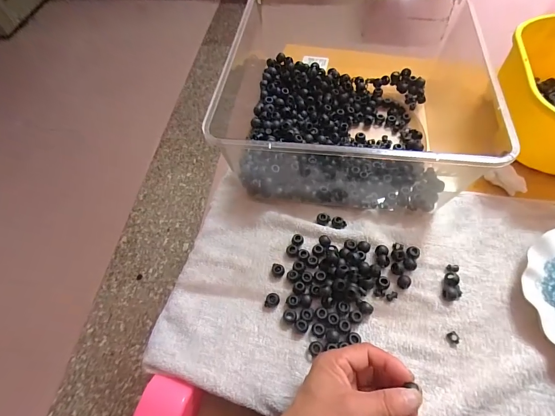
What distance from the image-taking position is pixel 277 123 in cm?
46.0

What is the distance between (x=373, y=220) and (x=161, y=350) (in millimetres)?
300

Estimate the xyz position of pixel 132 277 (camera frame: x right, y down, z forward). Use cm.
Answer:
(-42.7, 20.5, 92.6)

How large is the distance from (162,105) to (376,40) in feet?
3.711

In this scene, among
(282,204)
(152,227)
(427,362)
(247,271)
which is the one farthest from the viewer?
(152,227)

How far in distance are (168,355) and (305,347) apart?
0.492ft

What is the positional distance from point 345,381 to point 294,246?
16.1cm

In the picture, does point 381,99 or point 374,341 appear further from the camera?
point 381,99

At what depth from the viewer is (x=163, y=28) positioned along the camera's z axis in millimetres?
1647

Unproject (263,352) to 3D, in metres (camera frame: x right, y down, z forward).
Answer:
(-0.015, 0.158, 0.343)

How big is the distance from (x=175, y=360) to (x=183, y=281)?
0.089 metres

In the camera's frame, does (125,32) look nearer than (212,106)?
No

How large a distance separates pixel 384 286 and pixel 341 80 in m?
0.353

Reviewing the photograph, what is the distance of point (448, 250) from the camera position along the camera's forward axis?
0.390 m

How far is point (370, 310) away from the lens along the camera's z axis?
350 mm

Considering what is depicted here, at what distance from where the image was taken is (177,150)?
118.6 cm

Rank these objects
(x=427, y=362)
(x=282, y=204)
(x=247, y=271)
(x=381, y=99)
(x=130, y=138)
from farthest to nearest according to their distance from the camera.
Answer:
(x=130, y=138) > (x=381, y=99) > (x=282, y=204) > (x=247, y=271) > (x=427, y=362)

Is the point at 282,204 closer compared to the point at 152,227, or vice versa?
the point at 282,204

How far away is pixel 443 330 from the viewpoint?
0.344 metres

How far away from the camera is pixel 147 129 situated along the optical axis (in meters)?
1.534

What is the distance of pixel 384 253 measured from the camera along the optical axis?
38.0 centimetres

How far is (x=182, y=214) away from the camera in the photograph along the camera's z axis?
1.048m

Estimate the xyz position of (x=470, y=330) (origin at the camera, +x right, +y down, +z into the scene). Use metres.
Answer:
(0.209, 0.134, 0.341)
